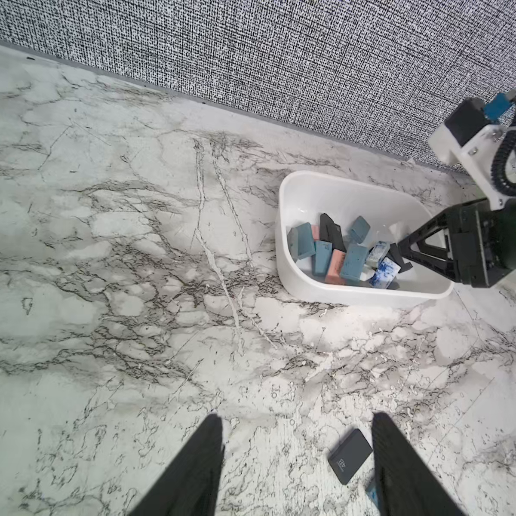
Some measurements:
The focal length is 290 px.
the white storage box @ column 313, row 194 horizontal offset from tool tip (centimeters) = right by 3.1
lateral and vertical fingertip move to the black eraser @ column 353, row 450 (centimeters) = right by 6.2, then down by 20.4
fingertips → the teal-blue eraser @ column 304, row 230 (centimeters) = 30.5
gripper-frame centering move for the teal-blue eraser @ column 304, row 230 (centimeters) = right by 1.7, then down by 5.0
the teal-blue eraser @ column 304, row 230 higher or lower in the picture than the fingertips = higher
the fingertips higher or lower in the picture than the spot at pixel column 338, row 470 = higher
